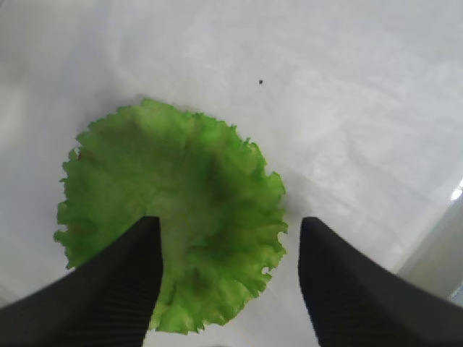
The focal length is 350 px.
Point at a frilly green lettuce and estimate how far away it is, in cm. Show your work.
Location: (153, 159)
Edges: (80, 145), (267, 281)
Size in the image = sqrt((267 - 80)**2 + (281 - 145)**2) = 231 px
Real size ~ 11.6 cm
Depth = focal length * real size / size in the image = 350 * 11.6 / 231 = 17.6 cm
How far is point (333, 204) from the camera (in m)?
0.178
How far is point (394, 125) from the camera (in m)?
0.169
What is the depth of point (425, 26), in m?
0.163
